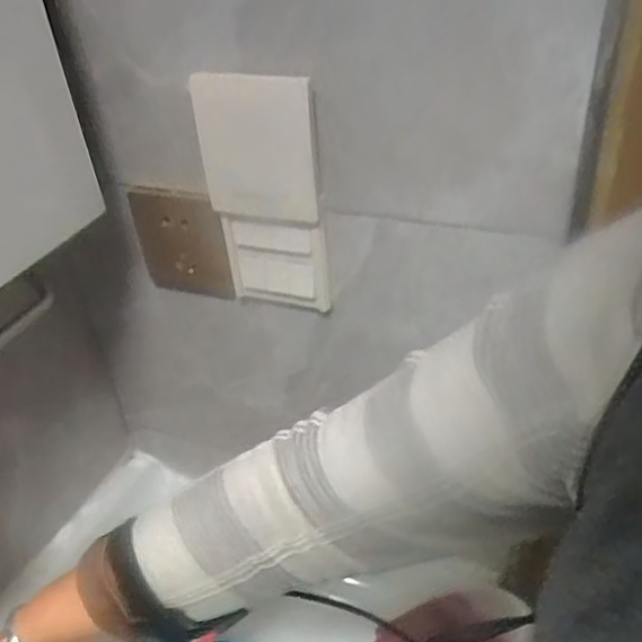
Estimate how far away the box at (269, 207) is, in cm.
49.3
